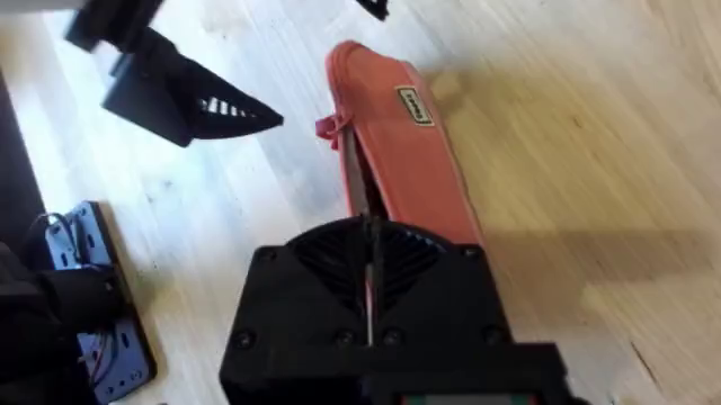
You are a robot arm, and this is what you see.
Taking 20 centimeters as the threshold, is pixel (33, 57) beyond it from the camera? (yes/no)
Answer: Yes.
